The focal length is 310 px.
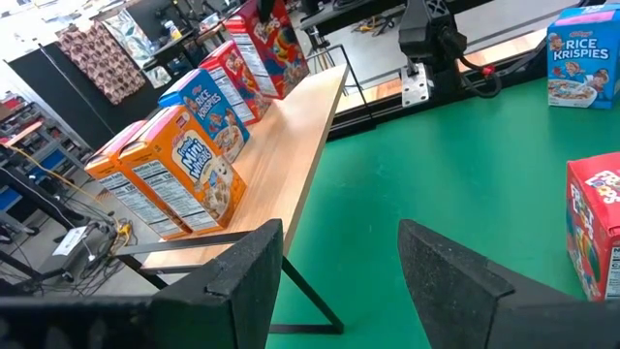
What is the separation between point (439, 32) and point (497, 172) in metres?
0.248

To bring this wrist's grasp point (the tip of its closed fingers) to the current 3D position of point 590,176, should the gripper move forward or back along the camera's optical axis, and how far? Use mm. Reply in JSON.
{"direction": "forward", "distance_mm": 114}

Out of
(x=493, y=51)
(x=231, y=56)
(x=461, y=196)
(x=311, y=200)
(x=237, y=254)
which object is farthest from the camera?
(x=493, y=51)

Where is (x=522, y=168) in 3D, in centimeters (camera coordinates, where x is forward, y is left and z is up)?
(40.5, -27.3, 1.2)

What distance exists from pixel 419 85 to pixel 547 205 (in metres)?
0.356

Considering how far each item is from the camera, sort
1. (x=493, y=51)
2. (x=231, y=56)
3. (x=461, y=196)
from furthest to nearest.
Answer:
(x=493, y=51)
(x=231, y=56)
(x=461, y=196)

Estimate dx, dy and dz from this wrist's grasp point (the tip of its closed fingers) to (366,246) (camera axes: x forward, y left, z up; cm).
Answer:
(31.9, -6.3, -7.5)

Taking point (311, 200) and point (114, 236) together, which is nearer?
point (311, 200)

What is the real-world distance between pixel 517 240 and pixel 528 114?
0.231m

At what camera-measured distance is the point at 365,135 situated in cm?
63.0

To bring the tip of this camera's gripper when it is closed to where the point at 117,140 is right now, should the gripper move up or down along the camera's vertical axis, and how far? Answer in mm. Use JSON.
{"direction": "up", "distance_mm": 58}

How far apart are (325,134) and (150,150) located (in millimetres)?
210

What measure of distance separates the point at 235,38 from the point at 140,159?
8.70 inches

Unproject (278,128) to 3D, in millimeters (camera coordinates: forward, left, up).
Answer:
(475, 52, 74)

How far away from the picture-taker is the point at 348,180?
55.1 centimetres

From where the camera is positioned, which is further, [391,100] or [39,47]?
[39,47]

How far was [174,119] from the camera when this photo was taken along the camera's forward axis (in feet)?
1.017

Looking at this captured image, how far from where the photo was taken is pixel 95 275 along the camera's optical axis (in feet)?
7.973

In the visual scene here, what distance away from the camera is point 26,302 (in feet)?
0.116

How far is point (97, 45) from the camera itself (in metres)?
4.547

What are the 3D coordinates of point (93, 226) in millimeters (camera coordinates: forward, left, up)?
(2816, 1987, -442)

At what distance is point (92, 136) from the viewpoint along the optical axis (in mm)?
4536

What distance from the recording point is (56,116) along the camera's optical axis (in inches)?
166.53

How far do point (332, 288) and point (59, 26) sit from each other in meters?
5.729

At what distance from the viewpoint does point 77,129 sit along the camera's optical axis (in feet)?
14.424

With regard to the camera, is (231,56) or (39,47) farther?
(39,47)

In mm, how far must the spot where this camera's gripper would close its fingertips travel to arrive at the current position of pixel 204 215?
249
